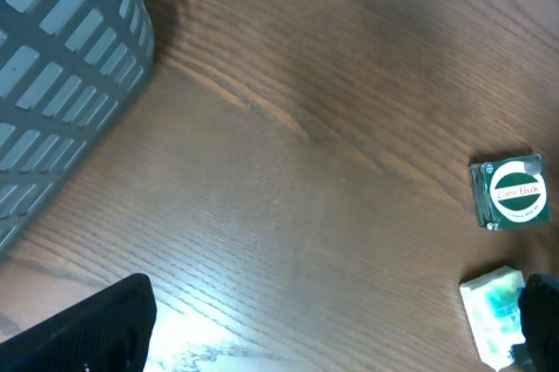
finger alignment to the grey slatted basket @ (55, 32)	Left: 128 millimeters; up: 49 millimeters.
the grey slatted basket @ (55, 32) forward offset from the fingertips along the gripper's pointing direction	111 millimeters.
